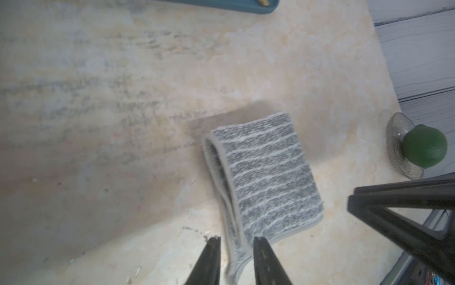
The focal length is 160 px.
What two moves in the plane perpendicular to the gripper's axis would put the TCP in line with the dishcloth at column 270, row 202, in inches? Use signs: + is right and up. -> 1.6, -1.3
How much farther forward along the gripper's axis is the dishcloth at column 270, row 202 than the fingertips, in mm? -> 59
